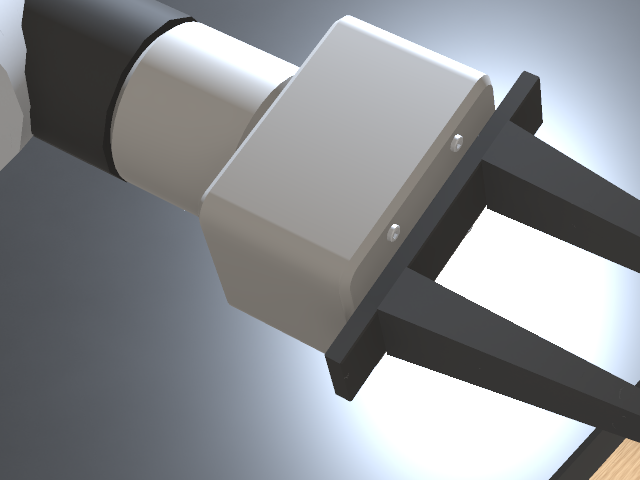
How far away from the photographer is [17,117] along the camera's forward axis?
59.5 cm

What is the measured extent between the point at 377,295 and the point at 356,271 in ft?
0.050

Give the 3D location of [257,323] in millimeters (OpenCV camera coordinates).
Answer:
(-26, 35, 825)

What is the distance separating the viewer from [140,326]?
82.5 cm

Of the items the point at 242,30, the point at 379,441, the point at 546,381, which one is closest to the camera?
the point at 546,381

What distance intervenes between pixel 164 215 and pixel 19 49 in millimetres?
290

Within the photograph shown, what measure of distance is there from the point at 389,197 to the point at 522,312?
30.2cm

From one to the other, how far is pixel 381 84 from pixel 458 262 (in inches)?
11.87

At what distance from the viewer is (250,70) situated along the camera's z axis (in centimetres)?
57.3

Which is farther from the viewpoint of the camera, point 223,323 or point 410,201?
point 223,323

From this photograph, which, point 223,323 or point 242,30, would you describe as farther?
point 242,30

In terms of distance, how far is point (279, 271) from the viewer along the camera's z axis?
54.4 cm

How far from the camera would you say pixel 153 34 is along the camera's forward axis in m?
0.584

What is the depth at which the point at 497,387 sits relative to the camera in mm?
544

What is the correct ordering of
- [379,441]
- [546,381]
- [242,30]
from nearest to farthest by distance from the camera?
1. [546,381]
2. [379,441]
3. [242,30]

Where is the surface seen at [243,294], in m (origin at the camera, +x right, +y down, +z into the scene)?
(-0.023, 0.016, 0.575)

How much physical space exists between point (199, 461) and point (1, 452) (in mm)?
79

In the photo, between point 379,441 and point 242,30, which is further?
point 242,30

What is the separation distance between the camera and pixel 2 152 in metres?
0.609

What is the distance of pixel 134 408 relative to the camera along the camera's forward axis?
0.790m

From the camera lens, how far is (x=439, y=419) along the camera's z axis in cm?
78.5

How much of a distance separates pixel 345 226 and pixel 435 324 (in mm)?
37

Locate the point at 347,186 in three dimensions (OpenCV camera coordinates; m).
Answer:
(0.008, -0.015, 0.542)
